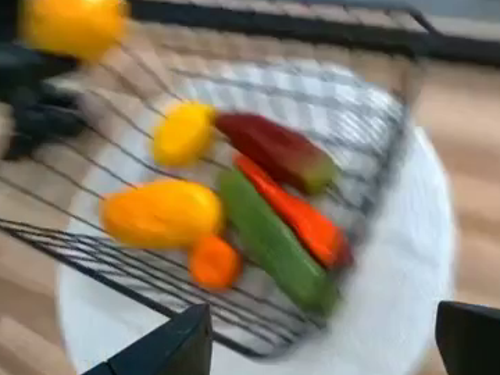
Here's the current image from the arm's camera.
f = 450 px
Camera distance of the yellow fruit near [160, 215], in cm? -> 36.2 cm.
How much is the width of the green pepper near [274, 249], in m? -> 0.037 m.
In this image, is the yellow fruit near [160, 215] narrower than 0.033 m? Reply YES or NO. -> NO.
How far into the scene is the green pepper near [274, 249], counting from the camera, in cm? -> 34.1 cm.
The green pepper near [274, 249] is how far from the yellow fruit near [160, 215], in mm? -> 98 mm.
